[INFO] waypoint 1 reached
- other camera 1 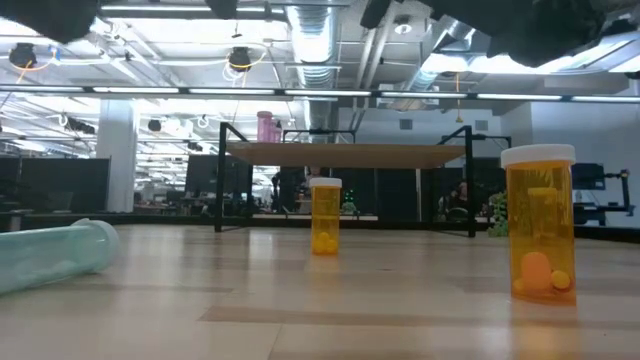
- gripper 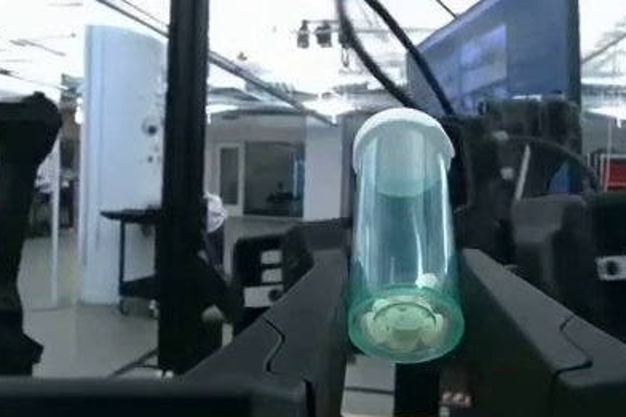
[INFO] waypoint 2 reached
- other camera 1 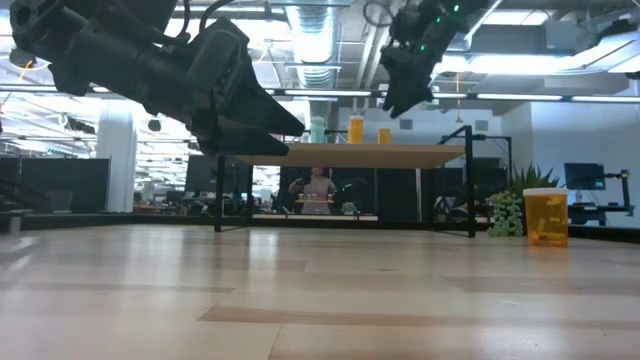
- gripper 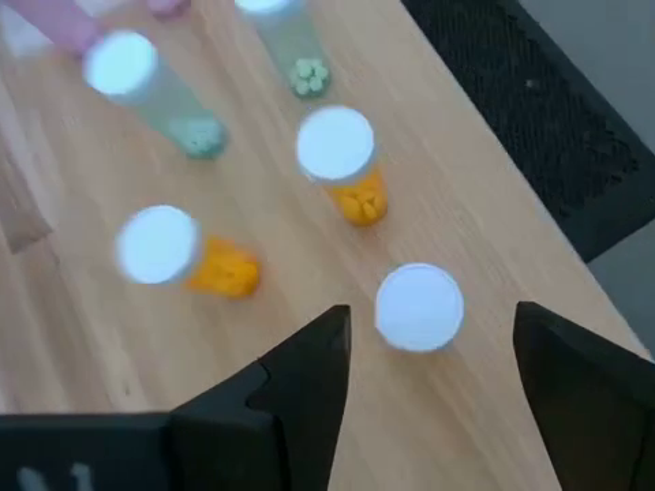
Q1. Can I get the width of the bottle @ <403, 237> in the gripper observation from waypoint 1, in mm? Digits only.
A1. 21

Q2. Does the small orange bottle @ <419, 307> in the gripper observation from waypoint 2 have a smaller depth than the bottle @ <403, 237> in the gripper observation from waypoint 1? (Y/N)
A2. N

